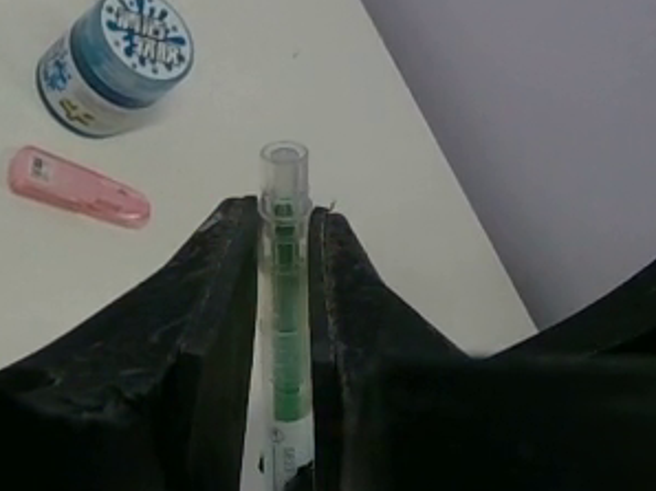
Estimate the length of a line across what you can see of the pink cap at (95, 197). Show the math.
Actual span ≈ 8.6 cm
Opposite edges: (9, 164), (148, 218)
Apparent span = √((148 - 9)² + (218 - 164)²) = 149 px
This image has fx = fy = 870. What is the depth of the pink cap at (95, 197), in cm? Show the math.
Distance = focal length × actual span / apparent span = 870 × 8.6 / 149 = 50.2 cm
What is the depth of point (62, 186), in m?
0.470
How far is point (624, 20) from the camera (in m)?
0.698
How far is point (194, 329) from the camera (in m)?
0.091
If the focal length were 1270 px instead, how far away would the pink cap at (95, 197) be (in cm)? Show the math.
Distance = focal length × actual span / apparent span = 1270 × 8.6 / 149 = 73.3 cm
